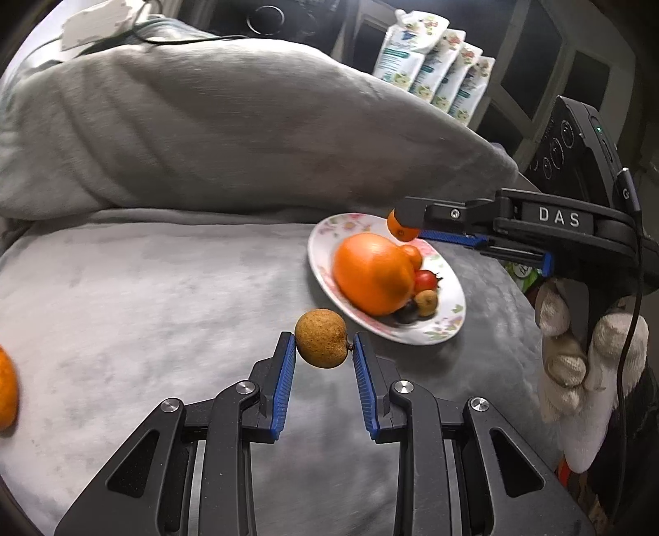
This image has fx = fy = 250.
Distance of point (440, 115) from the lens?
0.258m
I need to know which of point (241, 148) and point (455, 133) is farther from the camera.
point (455, 133)
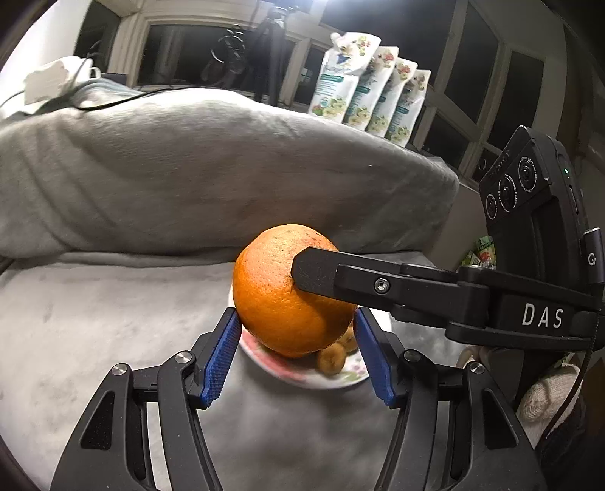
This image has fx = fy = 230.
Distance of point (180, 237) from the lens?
0.244m
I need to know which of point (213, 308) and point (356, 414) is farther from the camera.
point (213, 308)
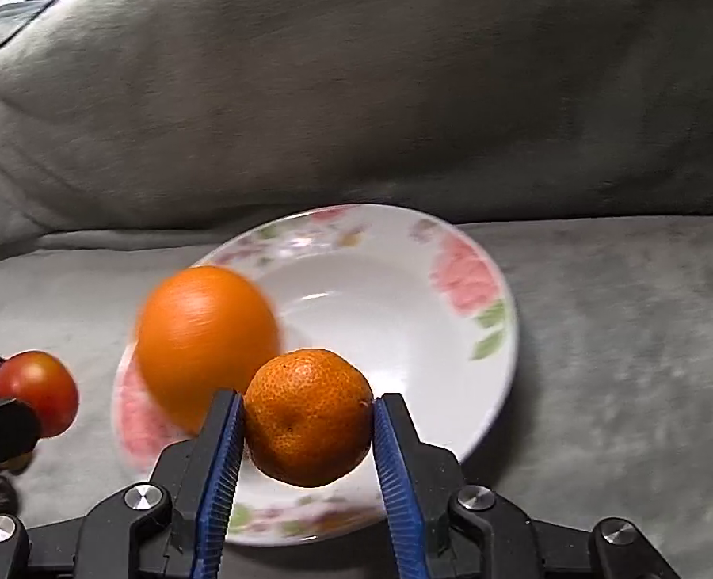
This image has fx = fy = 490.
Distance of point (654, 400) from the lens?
0.169m
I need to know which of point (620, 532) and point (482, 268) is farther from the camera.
point (482, 268)
